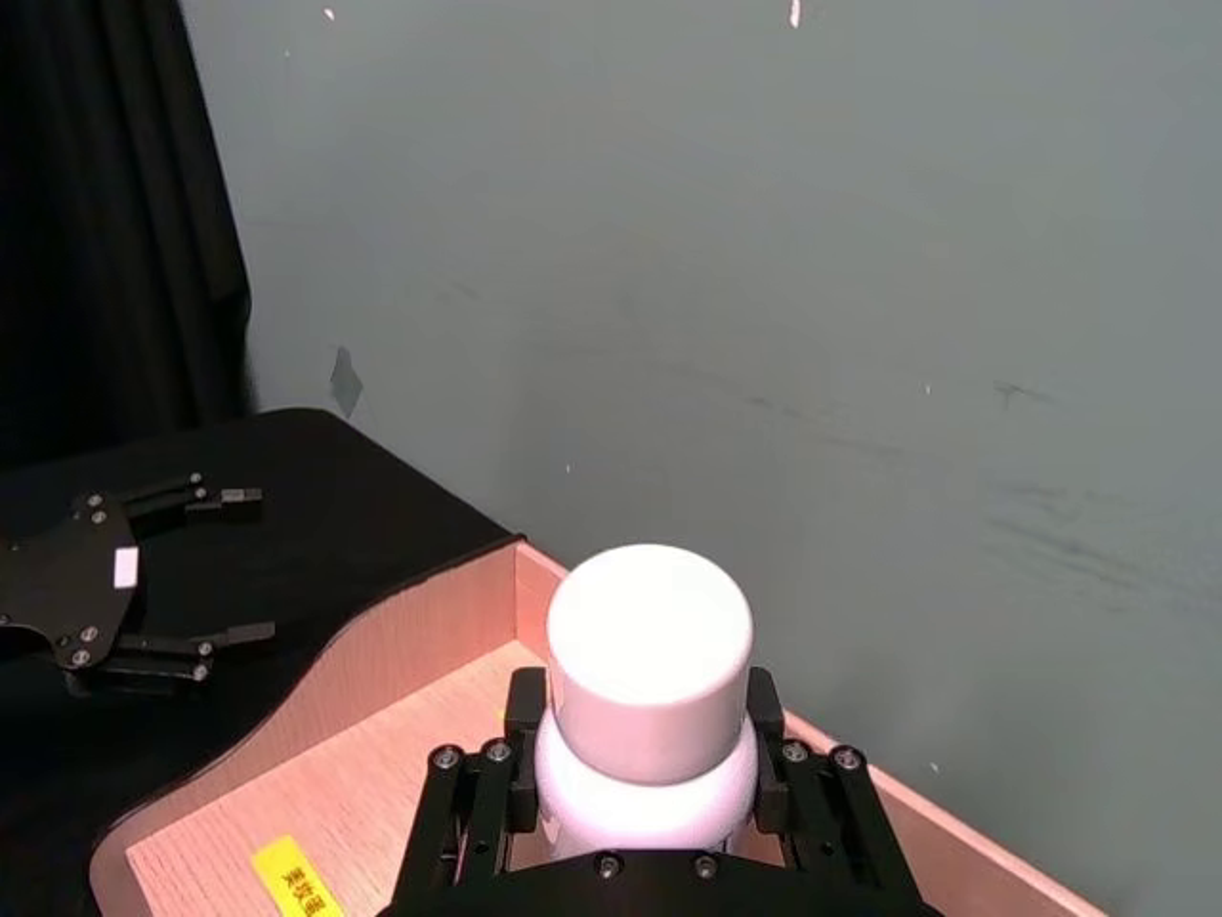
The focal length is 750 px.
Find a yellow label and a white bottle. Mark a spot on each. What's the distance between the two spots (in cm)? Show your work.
Yellow label: pixel (291, 877), depth: about 25.0 cm
White bottle: pixel (646, 736), depth: about 11.3 cm
Gap in the image plane: about 14.9 cm
Depth gap = 25.0 - 11.3 = 13.7 cm
Straight-line distance = sqrt(gap in the image plane^2 + depth gap^2) = sqrt(14.9^2 + 13.7^2) = 20.2 cm
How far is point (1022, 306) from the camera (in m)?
0.302
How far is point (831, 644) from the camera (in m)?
0.422
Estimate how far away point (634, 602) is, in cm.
12.5
